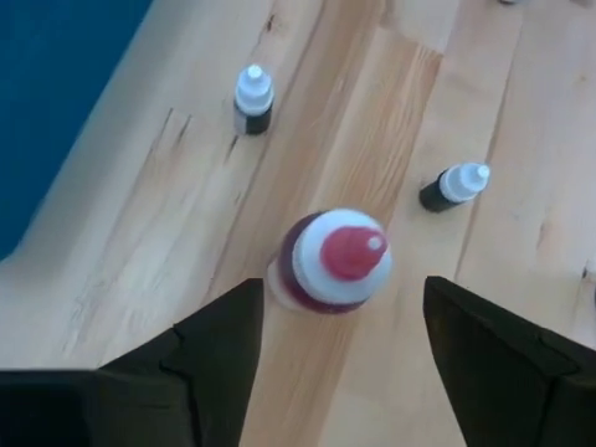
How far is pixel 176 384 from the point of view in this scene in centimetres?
5.6

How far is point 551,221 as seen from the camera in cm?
23.4

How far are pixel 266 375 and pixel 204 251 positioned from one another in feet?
0.23

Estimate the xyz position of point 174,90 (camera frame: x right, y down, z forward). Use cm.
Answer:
(-6.7, -7.2, 22.0)

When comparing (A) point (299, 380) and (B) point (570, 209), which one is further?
(B) point (570, 209)

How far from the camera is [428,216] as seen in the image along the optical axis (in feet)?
0.74

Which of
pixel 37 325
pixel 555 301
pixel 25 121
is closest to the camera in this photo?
pixel 25 121

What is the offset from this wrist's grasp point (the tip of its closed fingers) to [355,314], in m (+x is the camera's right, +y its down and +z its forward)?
(0.017, 0.028, 0.100)

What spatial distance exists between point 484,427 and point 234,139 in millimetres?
181

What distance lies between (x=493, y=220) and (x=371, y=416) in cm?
12.9

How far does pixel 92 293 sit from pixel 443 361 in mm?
168

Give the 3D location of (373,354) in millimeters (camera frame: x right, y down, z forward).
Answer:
(39, 68, 207)

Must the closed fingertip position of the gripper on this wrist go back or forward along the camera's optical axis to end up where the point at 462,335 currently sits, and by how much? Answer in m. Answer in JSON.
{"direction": "back", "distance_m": 0.027}

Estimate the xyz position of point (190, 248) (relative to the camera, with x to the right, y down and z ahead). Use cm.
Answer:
(-5.4, 1.3, 20.5)

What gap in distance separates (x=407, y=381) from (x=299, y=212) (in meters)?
0.10

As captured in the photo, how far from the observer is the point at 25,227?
19.4 centimetres

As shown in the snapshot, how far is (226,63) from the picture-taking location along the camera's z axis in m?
0.23

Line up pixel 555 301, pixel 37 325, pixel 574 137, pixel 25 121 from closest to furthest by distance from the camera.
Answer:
1. pixel 25 121
2. pixel 37 325
3. pixel 555 301
4. pixel 574 137

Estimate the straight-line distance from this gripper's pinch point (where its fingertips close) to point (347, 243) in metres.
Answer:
0.01

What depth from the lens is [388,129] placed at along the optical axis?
9.11 inches

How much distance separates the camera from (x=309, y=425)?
0.20 metres

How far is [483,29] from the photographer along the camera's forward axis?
25.4 cm

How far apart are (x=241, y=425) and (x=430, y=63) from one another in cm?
23.1

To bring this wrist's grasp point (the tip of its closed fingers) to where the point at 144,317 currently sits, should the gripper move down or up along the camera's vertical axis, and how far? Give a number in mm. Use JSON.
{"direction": "down", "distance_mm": 25}

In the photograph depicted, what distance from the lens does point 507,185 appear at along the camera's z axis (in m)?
0.23

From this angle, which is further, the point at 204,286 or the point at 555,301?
the point at 555,301

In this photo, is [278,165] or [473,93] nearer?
[278,165]
